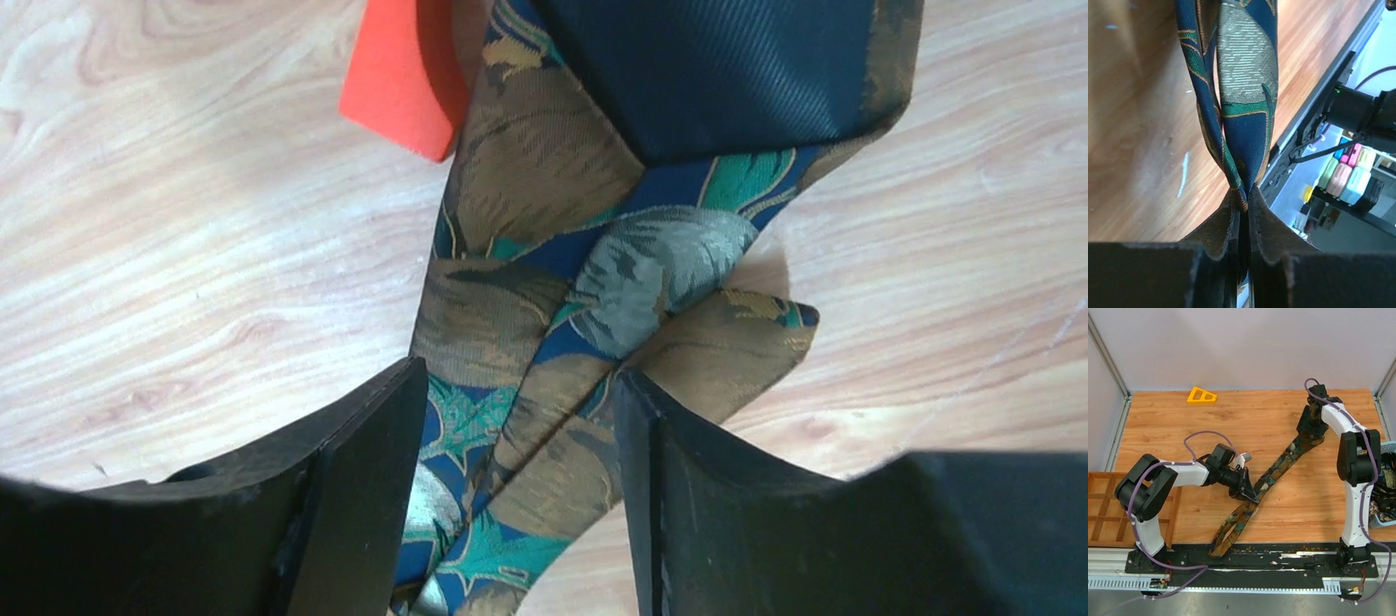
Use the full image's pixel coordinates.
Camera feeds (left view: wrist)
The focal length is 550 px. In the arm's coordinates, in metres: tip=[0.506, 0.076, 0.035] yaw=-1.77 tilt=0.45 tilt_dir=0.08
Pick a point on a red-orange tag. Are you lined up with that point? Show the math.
Red-orange tag: at (405, 71)
Going straight down, the gripper lands at: (521, 358)
Gap right in the picture ~ -0.017 m
Gap up in the picture ~ 0.076 m
Picture right, in the arm's axes = (cos(yaw), sin(yaw)) = (cos(-1.77), sin(-1.77)) = (-0.198, -0.980)
Picture up, in the arm's axes = (-sin(yaw), cos(yaw)) = (0.980, -0.198)
Move = gap right * picture right + gap up * picture up = -0.017 * (-0.198, -0.980) + 0.076 * (0.980, -0.198) = (0.078, 0.002) m
Target = tip + move = (0.506, 0.076) + (0.078, 0.002) = (0.584, 0.078) m
Length of the move = sqrt(0.078**2 + 0.002**2) = 0.078 m
Lined up (within 0.02 m)? 0.078 >= 0.02, so no
